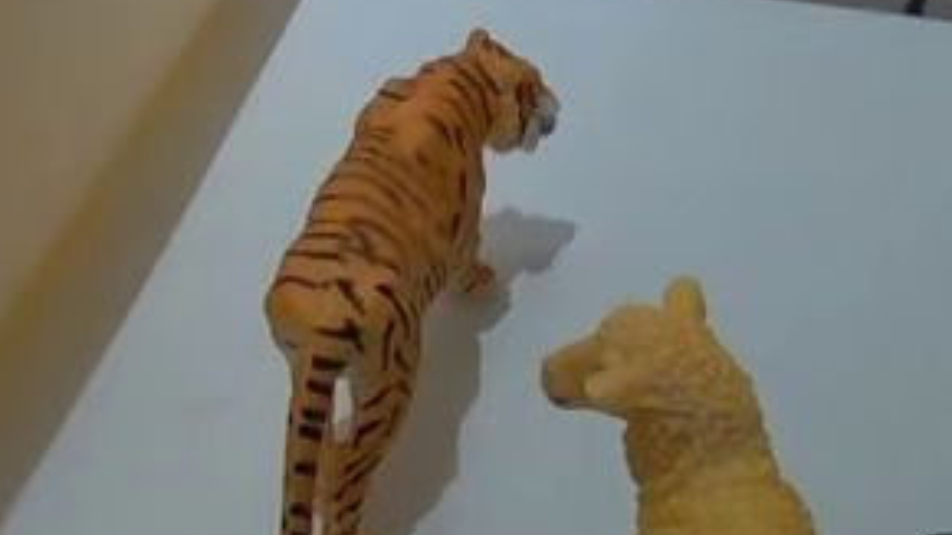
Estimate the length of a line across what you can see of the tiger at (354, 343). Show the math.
Physical span ≈ 2.7 cm
Edge pixels: (266, 305), (419, 372)
Span in the image = sqrt((419 - 266)^2 + (372 - 305)^2) = 167 px
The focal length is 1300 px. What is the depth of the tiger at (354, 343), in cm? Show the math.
Distance from the camera = focal length * physical span / span in the image = 1300 * 2.7 / 167 = 21.0 cm
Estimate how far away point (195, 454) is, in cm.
24.1
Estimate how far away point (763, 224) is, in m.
0.310
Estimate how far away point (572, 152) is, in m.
0.320
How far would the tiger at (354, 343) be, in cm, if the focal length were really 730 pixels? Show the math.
Distance from the camera = focal length * physical span / span in the image = 730 * 2.7 / 167 = 11.8 cm
